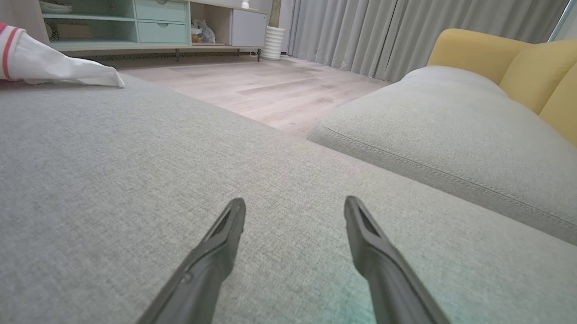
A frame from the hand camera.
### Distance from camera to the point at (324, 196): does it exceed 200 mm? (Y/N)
N

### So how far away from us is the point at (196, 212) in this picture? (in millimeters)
128 mm

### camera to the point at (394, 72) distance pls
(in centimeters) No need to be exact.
314 cm

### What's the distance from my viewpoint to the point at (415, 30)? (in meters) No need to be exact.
2.90 m

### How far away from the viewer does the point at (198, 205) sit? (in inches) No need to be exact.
5 in

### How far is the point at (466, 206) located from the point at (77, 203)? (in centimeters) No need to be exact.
26 cm

